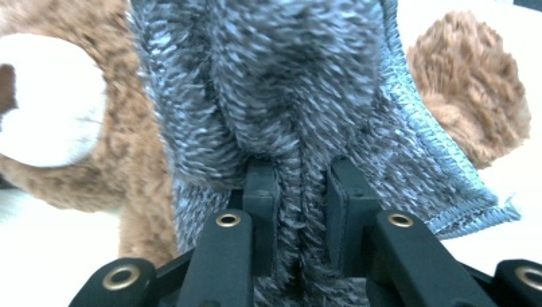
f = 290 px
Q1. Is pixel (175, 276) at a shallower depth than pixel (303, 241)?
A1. yes

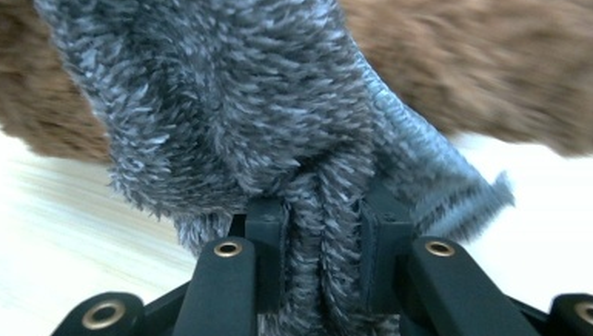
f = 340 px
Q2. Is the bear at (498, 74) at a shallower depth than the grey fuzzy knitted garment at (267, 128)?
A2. no

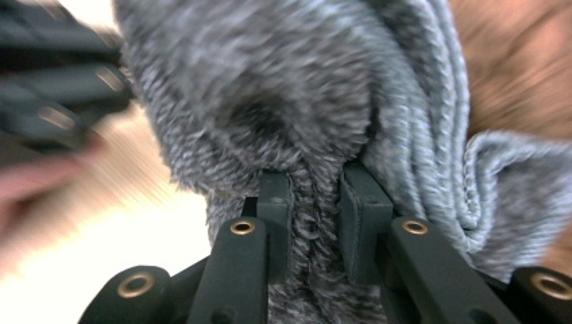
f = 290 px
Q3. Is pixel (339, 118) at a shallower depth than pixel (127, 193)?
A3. yes

